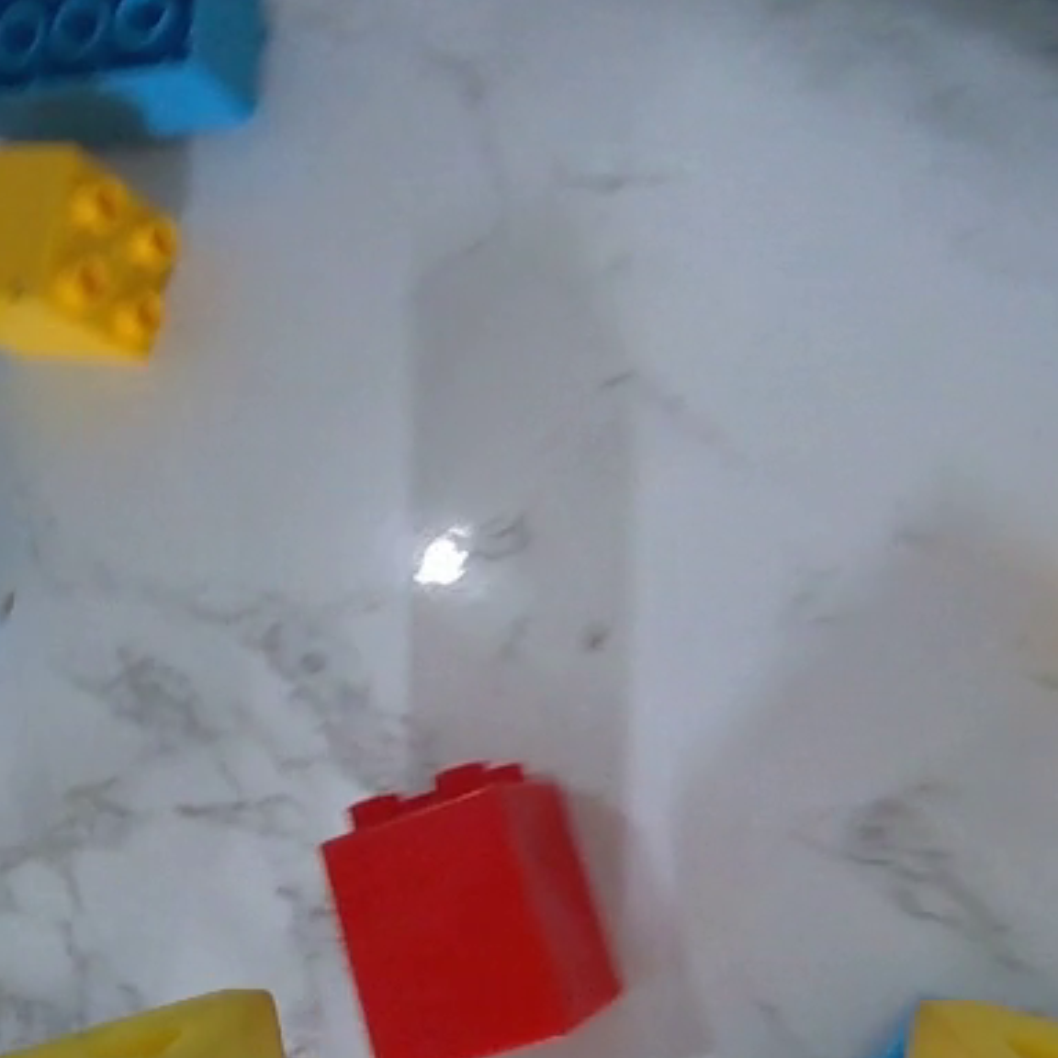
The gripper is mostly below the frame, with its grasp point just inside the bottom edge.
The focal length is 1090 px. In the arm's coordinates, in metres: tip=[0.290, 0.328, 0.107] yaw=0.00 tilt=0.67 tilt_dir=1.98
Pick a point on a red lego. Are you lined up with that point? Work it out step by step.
Red lego: pixel (475, 949)
Going straight down, the gripper lands at: (762, 945)
Error right in the image ≈ -0.038 m
Error up in the image ≈ 0.001 m
Image right, in the arm's axes = (cos(yaw), sin(yaw)) = (cos(0.00), sin(0.00)) = (1.000, 0.000)
Image up, in the arm's axes = (-sin(yaw), cos(yaw)) = (0.000, 1.000)
Move = error right · image right + error up · image up = -0.038 · (1.000, 0.000) + 0.001 · (0.000, 1.000) = (-0.038, 0.001) m
New position = tip + move = (0.290, 0.328) + (-0.038, 0.001) = (0.252, 0.329) m
Length of the move = √((-0.038)² + 0.001²) = 0.038 m
Lined up (within 0.02 m)? 0.038 ≥ 0.02, so no
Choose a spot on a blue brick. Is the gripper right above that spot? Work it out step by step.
Blue brick: pixel (89, 53)
Going straight down, the gripper lands at: (762, 945)
Error right in the image ≈ -0.129 m
Error up in the image ≈ 0.174 m
Image right, in the arm's axes = (cos(yaw), sin(yaw)) = (cos(0.00), sin(0.00)) = (1.000, 0.000)
Image up, in the arm's axes = (-sin(yaw), cos(yaw)) = (0.000, 1.000)
Move = error right · image right + error up · image up = -0.129 · (1.000, 0.000) + 0.174 · (0.000, 1.000) = (-0.129, 0.174) m
New position = tip + move = (0.290, 0.328) + (-0.129, 0.174) = (0.161, 0.502) m
Length of the move = √((-0.129)² + 0.174²) = 0.217 m
Lined up (within 0.02 m)? 0.217 ≥ 0.02, so no
